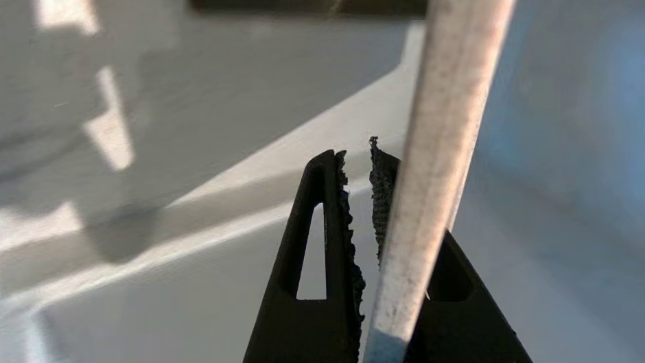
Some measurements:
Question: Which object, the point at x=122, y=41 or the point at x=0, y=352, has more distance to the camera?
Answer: Probably the point at x=0, y=352.

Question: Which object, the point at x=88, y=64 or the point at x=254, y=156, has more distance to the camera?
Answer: Probably the point at x=254, y=156.

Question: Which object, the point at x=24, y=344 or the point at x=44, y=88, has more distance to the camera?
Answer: Probably the point at x=24, y=344.

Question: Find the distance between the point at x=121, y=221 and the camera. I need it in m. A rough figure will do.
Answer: Close to 0.35 meters.

